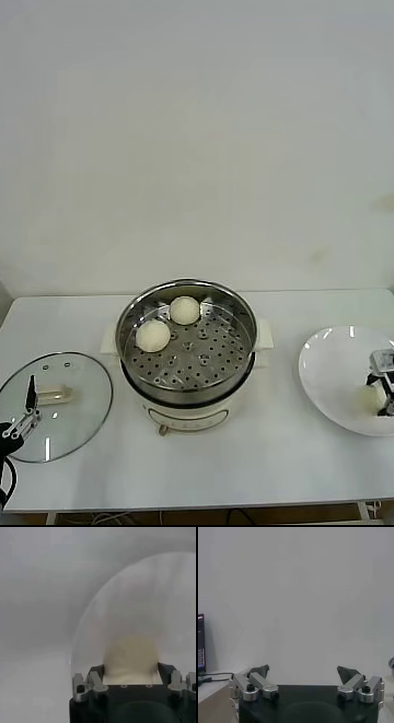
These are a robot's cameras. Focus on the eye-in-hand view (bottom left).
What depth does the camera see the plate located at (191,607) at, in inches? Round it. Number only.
10
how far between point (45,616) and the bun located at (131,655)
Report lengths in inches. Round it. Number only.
5
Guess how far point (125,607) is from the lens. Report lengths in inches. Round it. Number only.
9
